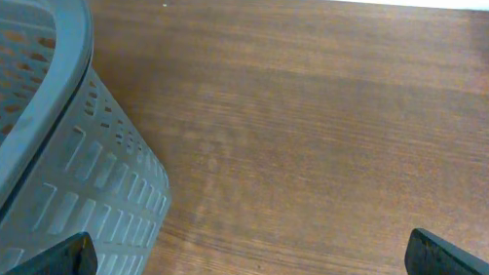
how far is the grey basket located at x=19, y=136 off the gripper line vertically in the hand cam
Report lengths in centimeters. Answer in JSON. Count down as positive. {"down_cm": -1.1}
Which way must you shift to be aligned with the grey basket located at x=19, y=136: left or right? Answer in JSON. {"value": "left"}
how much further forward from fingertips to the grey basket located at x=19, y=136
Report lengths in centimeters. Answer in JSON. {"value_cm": 5.5}
